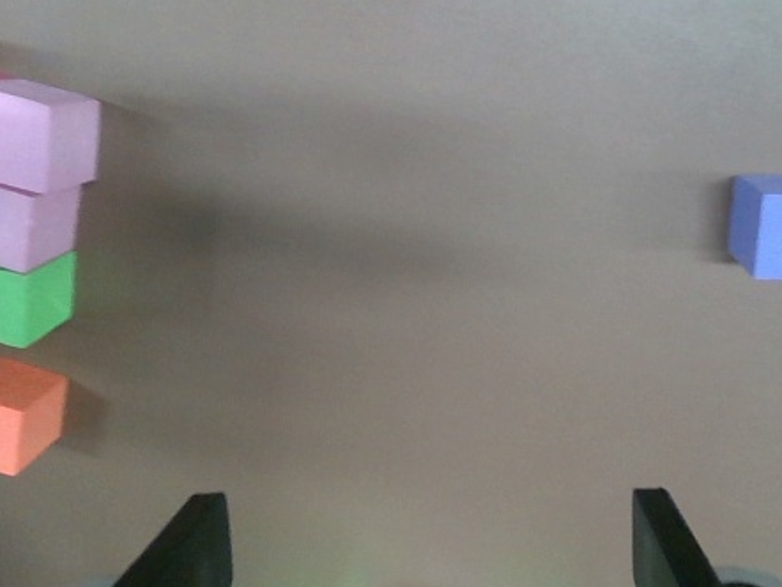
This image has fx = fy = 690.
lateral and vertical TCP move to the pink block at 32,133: left by 28.7cm / up by 10.4cm
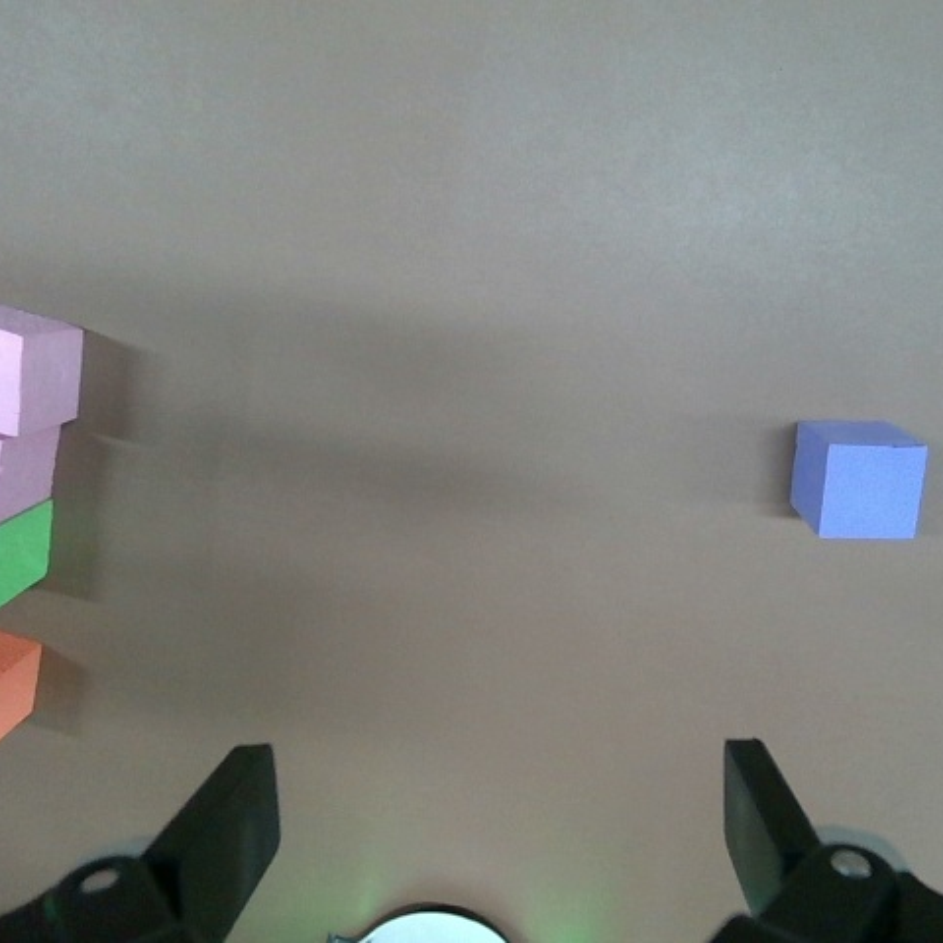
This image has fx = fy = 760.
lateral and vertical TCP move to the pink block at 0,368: left by 31.0cm / up by 8.9cm
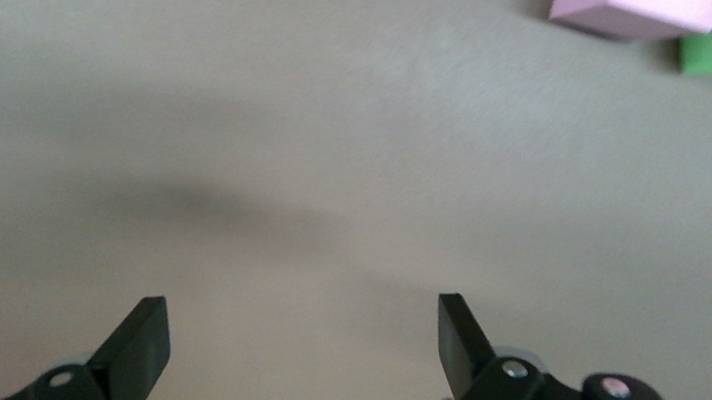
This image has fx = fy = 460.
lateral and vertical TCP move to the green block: right by 24.7cm / up by 10.1cm
